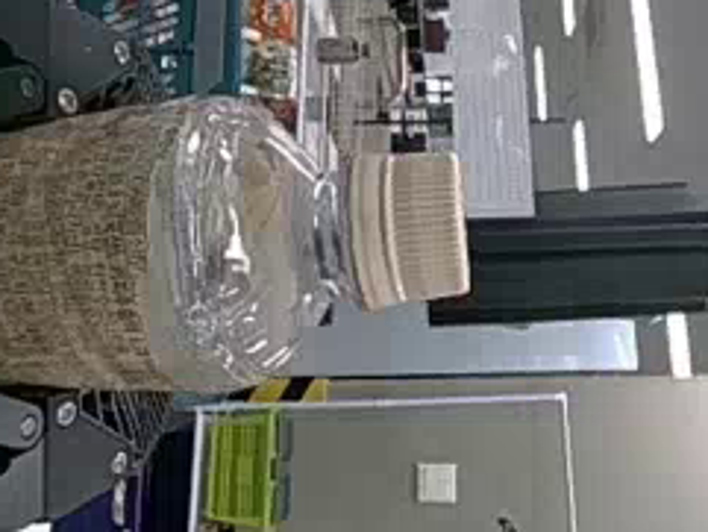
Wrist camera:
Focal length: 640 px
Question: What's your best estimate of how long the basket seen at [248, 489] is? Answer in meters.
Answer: Around 0.32 metres long.

